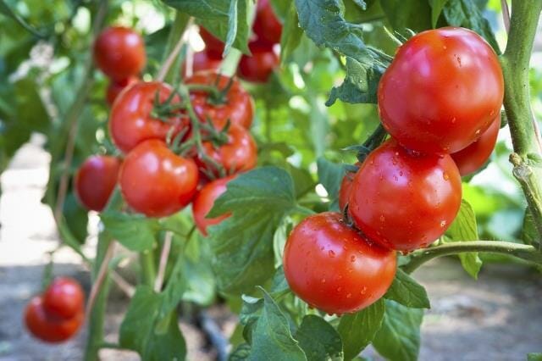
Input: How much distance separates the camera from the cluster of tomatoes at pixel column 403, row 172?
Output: It's 25.7 in away.
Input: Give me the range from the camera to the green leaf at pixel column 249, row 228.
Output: The green leaf at pixel column 249, row 228 sits about 34.4 in away.
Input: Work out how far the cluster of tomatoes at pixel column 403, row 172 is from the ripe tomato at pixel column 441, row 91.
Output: My estimate is 2.1 in.
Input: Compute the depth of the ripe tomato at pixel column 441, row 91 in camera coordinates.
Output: I'd estimate 24.7 in.
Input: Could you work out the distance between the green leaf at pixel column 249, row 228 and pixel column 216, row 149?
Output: Approximately 3.6 in.
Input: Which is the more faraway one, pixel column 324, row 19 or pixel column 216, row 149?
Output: Pixel column 216, row 149.
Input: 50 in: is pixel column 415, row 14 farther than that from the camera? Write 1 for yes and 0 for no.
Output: 0
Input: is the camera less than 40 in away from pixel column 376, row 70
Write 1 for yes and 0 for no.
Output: 1
